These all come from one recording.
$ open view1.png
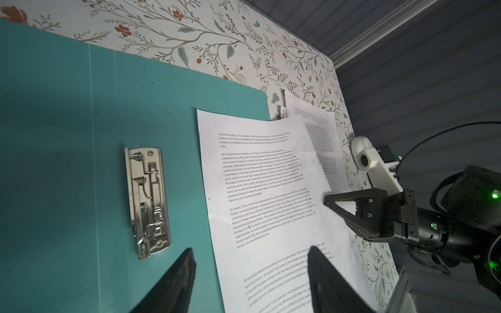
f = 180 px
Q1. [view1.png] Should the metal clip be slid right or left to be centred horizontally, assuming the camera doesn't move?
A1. Right

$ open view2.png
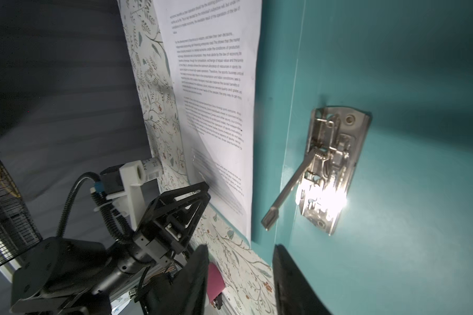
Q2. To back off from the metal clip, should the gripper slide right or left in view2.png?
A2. Left

